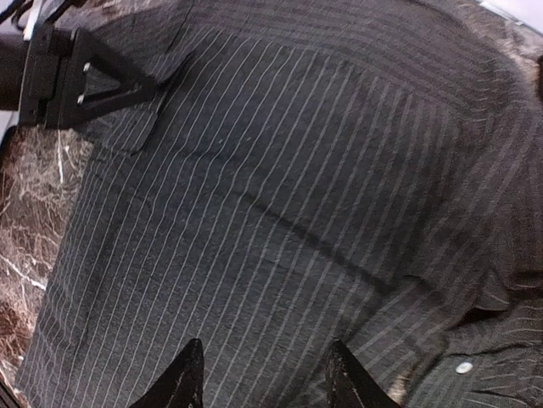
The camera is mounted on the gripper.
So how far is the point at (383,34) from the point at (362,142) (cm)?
12.3cm
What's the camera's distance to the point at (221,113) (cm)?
24.5cm
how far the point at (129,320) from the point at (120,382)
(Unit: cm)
6.8cm
